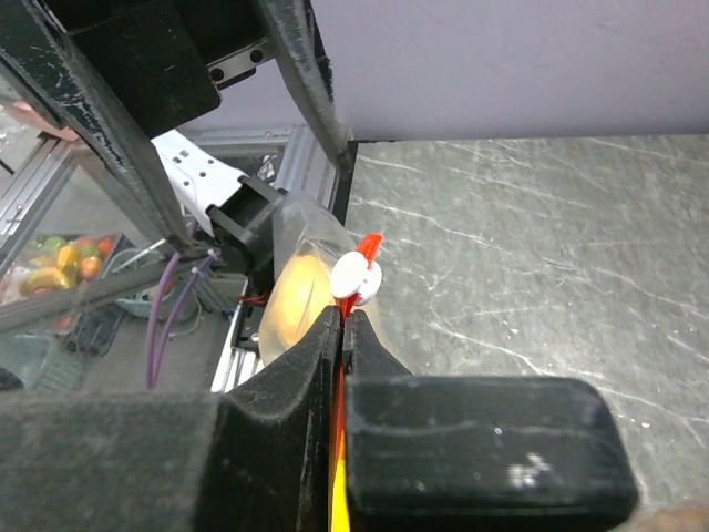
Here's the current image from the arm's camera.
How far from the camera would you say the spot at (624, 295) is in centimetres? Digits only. 47.9
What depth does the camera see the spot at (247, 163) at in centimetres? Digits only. 72.6
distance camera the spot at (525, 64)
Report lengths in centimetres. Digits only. 58.0
